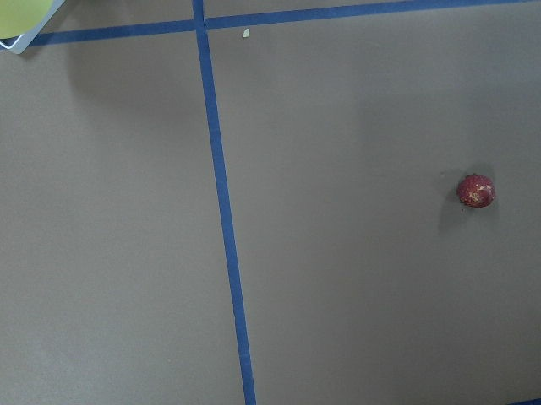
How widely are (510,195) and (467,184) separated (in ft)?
0.19

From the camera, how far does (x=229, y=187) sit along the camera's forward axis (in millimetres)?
352

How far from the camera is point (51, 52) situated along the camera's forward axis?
333 mm

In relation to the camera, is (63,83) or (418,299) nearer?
(63,83)

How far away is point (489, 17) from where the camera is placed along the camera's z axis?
1.203 feet

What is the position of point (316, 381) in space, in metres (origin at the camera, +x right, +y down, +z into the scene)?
(0.042, 0.165, 0.366)

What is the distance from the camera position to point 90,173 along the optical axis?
340 mm

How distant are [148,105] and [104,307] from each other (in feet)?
0.60

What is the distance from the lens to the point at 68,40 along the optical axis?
1.096 ft

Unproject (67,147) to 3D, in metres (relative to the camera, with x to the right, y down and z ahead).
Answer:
(-0.175, -0.050, 0.337)

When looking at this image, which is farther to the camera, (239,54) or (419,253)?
(419,253)

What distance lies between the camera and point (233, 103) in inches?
13.73

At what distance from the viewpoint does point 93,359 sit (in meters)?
0.35

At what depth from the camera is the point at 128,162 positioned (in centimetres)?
34.3

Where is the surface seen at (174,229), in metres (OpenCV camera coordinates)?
(-0.085, 0.022, 0.348)

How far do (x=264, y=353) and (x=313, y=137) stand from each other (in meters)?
0.20

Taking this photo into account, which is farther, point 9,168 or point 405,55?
point 405,55

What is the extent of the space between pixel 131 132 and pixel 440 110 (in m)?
0.28

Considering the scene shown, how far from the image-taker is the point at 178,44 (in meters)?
0.34

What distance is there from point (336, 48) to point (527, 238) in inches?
10.16

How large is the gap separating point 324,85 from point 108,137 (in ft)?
0.64
